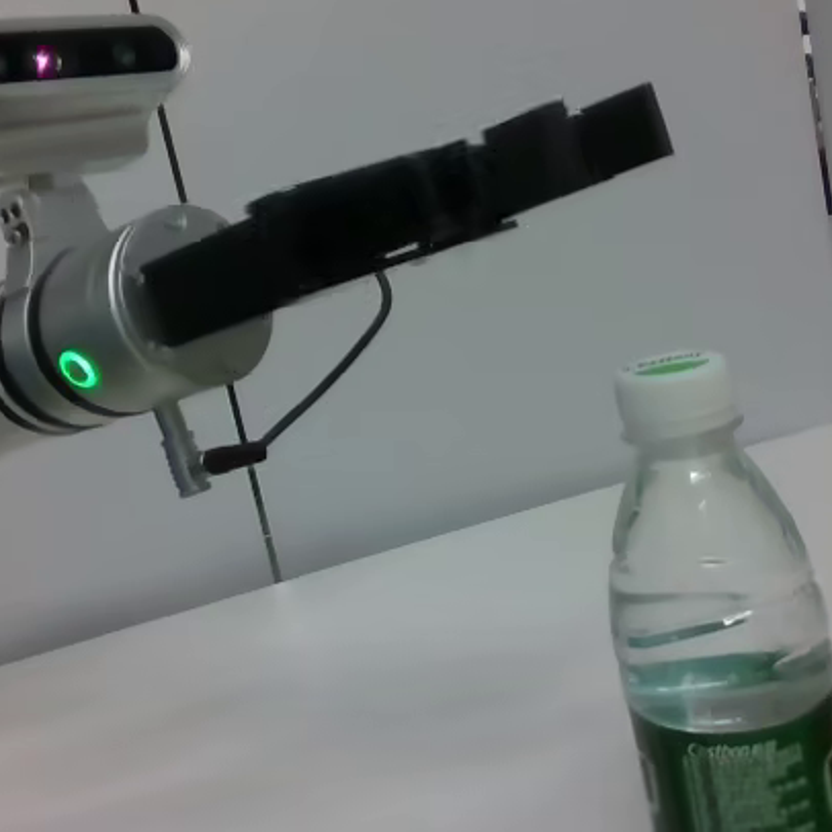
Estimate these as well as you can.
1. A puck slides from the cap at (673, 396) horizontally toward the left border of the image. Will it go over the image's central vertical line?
yes
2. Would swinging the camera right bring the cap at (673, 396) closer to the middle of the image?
yes
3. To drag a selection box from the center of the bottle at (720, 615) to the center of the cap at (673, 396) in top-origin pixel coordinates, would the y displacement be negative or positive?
negative
